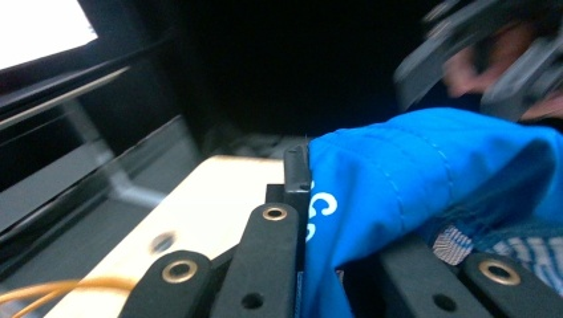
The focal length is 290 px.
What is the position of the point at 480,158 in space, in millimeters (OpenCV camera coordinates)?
(49, 0, 71)

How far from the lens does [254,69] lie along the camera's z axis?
4.657 feet

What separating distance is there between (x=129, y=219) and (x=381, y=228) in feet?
5.83

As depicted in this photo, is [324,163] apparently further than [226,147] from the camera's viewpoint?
No

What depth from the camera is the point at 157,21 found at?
4.201ft

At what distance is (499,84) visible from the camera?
4.91 inches

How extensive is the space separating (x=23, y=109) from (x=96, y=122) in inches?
48.17

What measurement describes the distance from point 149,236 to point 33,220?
1.83 metres

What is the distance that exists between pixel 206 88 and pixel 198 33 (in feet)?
0.85

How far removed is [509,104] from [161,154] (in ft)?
7.41

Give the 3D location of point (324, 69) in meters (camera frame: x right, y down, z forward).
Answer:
(0.188, -0.394, 1.260)

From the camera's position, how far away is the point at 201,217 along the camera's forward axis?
0.52m

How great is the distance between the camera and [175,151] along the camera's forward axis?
2.12 meters

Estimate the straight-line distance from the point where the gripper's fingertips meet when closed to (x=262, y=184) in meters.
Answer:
0.46

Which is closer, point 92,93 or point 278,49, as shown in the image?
point 278,49

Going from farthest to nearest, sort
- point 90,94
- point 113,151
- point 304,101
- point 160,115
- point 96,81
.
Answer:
point 160,115 → point 113,151 → point 90,94 → point 304,101 → point 96,81

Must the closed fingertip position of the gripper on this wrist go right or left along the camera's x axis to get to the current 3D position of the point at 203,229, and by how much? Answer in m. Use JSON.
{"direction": "left", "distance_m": 0.144}

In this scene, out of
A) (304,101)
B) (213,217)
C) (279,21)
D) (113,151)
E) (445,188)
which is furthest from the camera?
(113,151)

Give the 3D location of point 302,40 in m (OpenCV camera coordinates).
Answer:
(0.087, -0.508, 1.225)

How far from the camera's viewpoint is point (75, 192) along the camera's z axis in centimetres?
195.5

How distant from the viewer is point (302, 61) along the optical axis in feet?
4.21

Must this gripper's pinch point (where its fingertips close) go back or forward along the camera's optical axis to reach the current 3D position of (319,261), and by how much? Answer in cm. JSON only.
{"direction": "back", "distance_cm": 4.6}

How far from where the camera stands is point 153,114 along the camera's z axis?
2420 mm

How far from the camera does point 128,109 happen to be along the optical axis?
222.0 cm

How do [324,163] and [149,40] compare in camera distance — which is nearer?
[324,163]

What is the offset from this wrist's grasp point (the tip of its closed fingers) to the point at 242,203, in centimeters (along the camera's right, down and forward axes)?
(-8.2, 7.4, 41.9)

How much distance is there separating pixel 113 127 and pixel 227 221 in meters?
2.03
